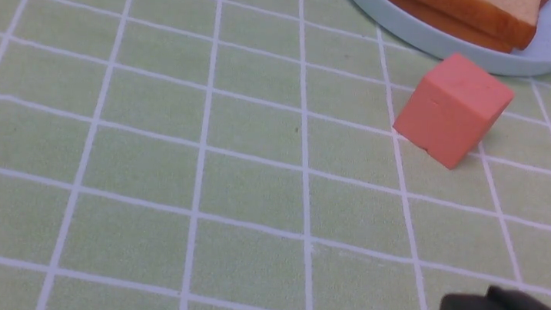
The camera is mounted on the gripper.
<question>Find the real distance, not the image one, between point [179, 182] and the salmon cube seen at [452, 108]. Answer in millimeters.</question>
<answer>about 131 mm</answer>
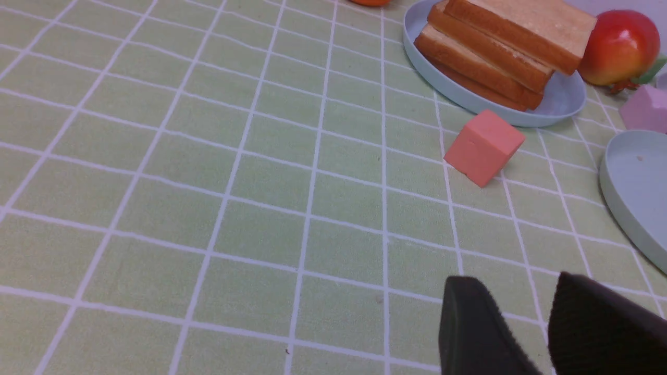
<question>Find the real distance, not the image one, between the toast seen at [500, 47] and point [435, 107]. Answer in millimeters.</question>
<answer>about 70 mm</answer>
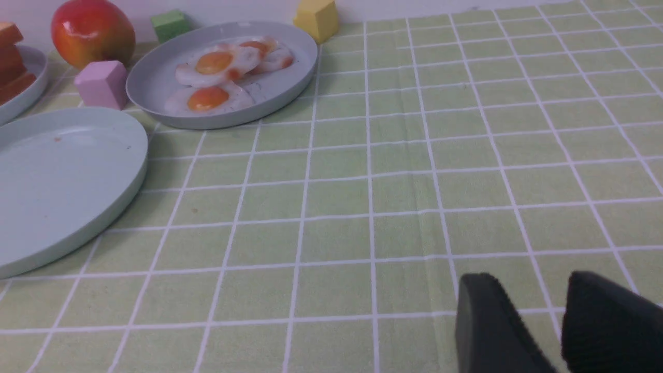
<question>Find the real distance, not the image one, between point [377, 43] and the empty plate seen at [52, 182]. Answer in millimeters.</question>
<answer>about 334 mm</answer>
